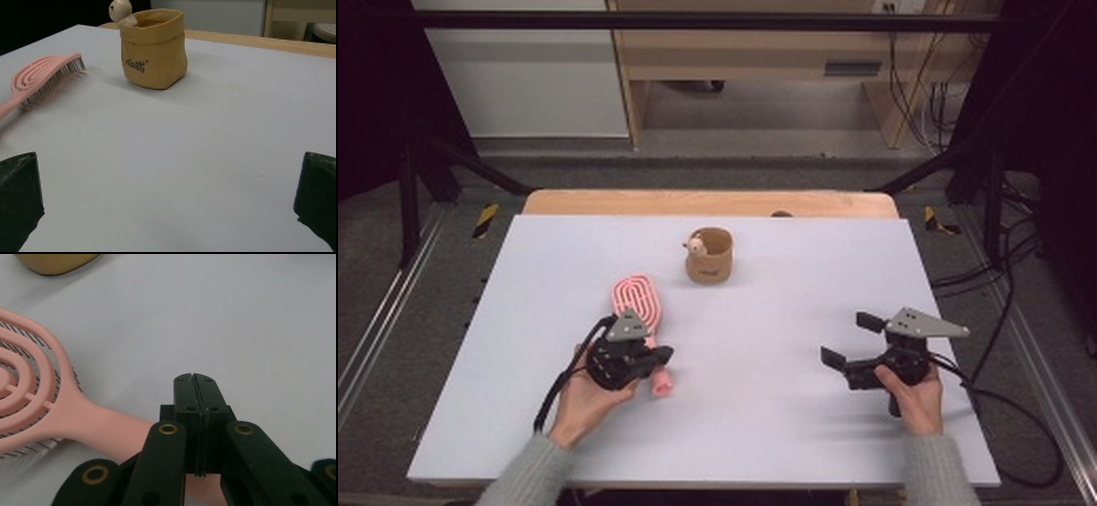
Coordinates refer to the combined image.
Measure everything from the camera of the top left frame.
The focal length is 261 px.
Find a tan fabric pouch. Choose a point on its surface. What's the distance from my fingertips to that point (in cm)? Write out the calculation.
Where the fingertips would meet: pixel (163, 164), depth ~ 11.2 cm
Tan fabric pouch: pixel (154, 49), depth ~ 28.9 cm
Forward = object depth - fingertip depth = 28.9 - 11.2 = 17.7 cm
Right of the fingertips ~ 0.4 cm
Down from the fingertips ~ -11.4 cm
Distance = sqrt(forward**2 + right**2 + down**2) = sqrt(17.7**2 + 0.4**2 + (-11.4)**2) = 21.1 cm
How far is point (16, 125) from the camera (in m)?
0.318
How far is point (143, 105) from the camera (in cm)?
30.4
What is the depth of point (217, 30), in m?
1.472
